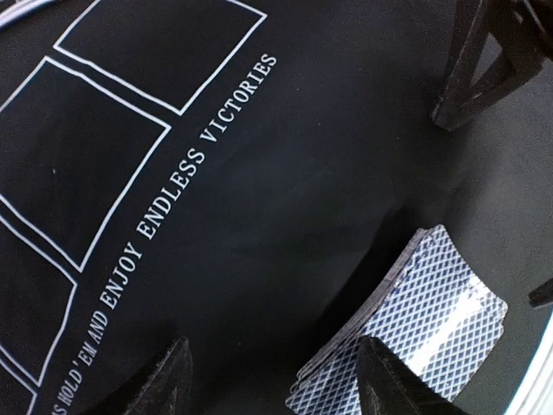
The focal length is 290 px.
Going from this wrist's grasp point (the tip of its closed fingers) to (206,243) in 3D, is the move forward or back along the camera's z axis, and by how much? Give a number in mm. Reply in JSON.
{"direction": "forward", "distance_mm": 18}

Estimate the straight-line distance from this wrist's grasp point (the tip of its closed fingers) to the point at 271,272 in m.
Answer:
0.032

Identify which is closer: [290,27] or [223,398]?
[223,398]

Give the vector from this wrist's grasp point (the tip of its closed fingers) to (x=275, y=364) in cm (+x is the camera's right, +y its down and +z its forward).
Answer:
(0.0, 1.5, 1.7)

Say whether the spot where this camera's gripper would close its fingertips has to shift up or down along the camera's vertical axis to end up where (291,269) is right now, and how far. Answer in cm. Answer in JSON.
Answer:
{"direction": "up", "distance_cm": 2.6}

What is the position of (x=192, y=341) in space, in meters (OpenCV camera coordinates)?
(-0.033, 0.055, 0.107)

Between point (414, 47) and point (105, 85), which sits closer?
point (105, 85)

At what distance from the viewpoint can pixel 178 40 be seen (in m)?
0.121

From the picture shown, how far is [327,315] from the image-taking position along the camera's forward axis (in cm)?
11.5

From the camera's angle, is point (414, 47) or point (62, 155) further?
point (414, 47)

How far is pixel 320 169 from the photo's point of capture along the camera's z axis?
0.399 ft

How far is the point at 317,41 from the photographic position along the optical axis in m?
0.129

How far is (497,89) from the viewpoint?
11.0 cm

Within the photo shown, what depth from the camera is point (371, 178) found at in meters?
0.124

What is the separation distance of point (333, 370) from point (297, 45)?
0.140m

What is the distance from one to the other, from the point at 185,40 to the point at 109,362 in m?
0.151

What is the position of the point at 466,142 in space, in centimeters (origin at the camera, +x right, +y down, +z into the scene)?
(10.4, -3.3, 13.4)

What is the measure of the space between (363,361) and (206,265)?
6.8cm

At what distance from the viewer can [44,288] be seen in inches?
3.96

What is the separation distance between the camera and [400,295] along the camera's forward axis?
0.333 feet

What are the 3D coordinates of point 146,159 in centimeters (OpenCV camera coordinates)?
(-5.2, -1.8, 11.2)

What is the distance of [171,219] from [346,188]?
7.3 cm

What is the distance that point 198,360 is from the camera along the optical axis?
107mm

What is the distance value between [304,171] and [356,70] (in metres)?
0.059

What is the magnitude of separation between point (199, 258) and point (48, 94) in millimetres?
112
